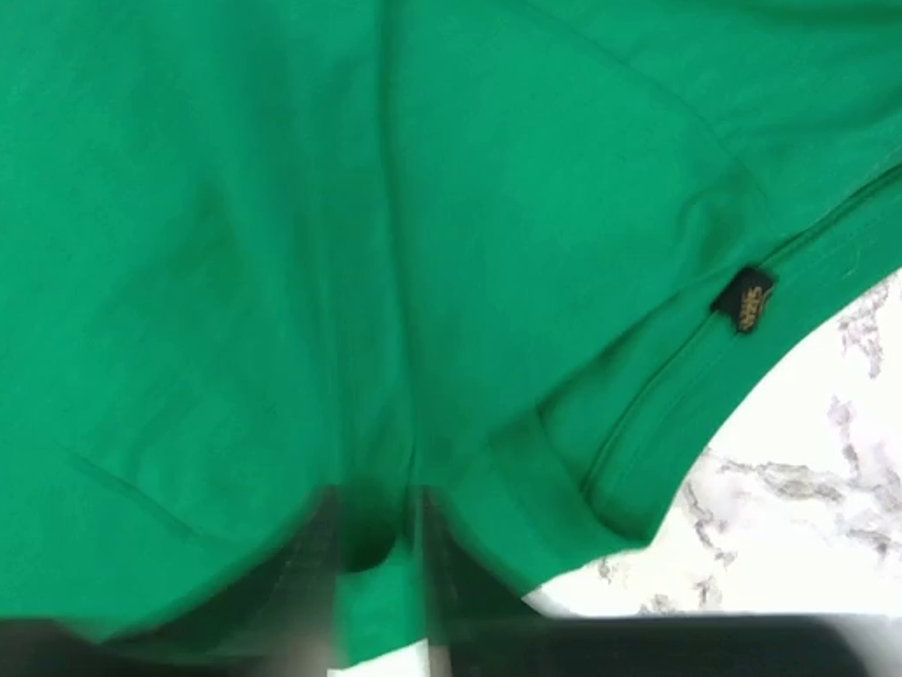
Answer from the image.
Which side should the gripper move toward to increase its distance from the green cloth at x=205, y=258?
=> right
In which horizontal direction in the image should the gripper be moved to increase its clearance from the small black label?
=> left
